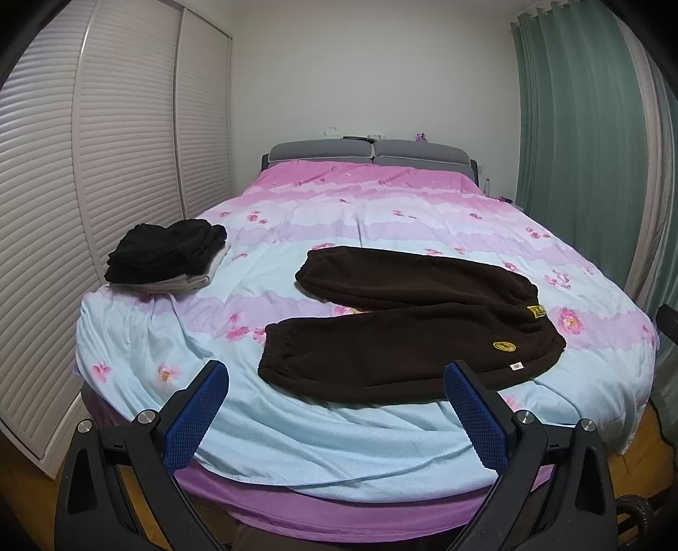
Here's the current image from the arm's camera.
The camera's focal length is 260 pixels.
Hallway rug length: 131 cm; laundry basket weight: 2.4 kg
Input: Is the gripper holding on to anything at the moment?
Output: No, nothing
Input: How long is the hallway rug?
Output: The hallway rug is 131 cm long.
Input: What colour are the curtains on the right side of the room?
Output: Green, with a pale section
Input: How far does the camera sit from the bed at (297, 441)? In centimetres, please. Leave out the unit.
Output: 26.6
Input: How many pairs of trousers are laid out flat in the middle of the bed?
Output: One pair
